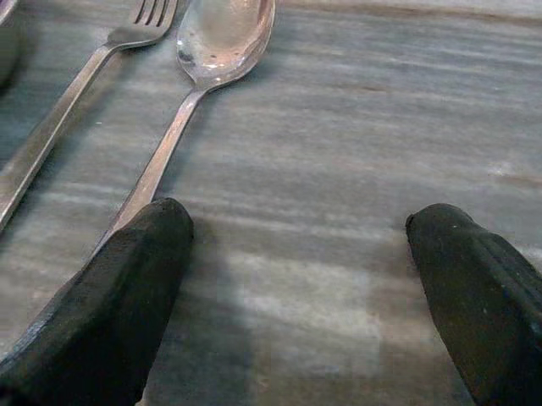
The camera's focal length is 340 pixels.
From this vantage point, how far off is the spot at (187, 276)? Use cm.
Answer: 9.5
how far away is the spot at (459, 177) from the camera in this shot
Use cm.
Answer: 11.2
The spot at (188, 371) or the spot at (58, 70), farther from camera?
Answer: spot at (58, 70)
How far back from the lens is the spot at (465, 126)? Use cm.
Answer: 12.3
how far is it the spot at (58, 70) to the spot at (92, 87)
Use cm.
Answer: 2.1
how far apart the spot at (465, 126) and the spot at (188, 371)
Use cm.
Answer: 12.0
Based on this photo, what's the distance between the spot at (406, 105) and the spot at (459, 177)? Use cm.
Answer: 3.5
